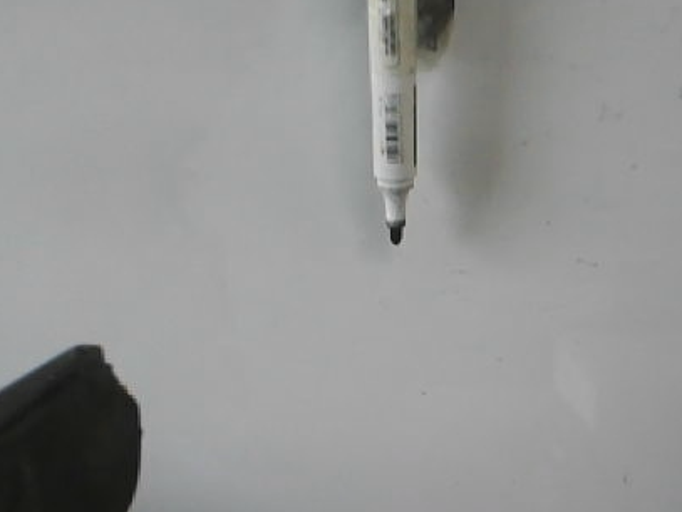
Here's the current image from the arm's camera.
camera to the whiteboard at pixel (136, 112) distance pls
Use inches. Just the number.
12.0
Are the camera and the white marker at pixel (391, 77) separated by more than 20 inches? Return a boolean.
False
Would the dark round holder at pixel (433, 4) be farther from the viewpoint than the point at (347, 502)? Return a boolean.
False
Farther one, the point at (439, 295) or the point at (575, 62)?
point at (439, 295)
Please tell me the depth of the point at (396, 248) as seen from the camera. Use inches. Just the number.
12.2
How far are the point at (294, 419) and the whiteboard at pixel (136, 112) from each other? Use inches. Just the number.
5.4
